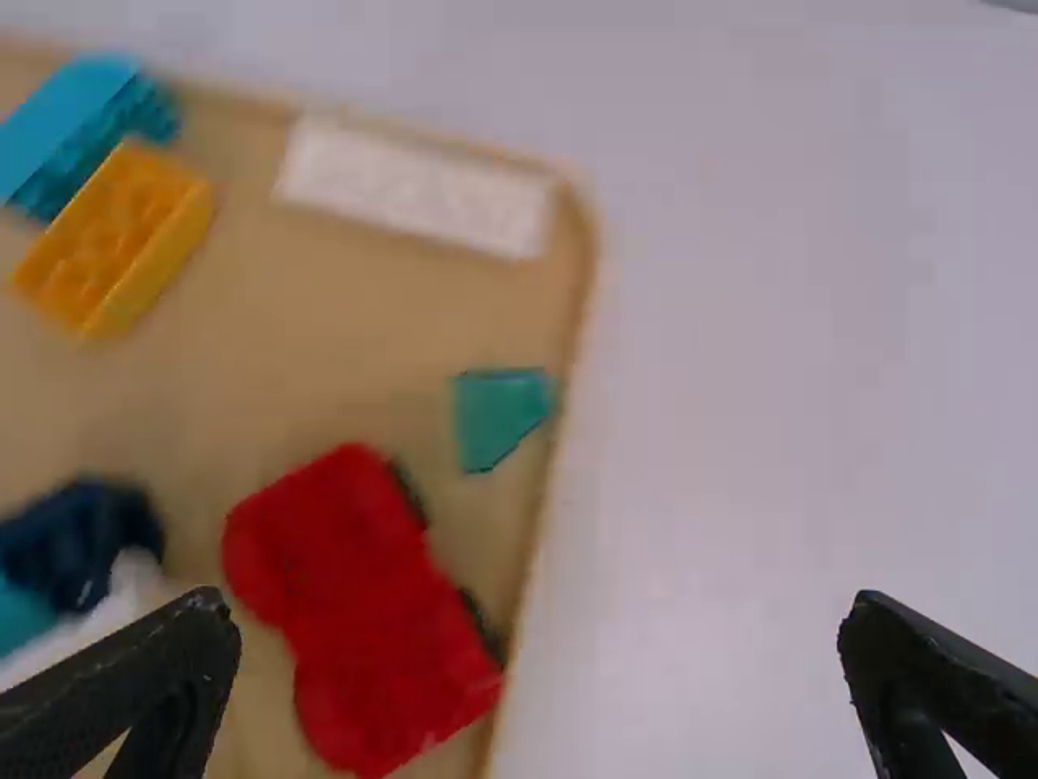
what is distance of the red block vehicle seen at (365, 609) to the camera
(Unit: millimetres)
188 millimetres

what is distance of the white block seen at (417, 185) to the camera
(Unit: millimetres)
226 millimetres

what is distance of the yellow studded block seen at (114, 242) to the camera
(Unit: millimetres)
209 millimetres

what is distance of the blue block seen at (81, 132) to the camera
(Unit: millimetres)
208 millimetres

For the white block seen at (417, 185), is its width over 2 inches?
No

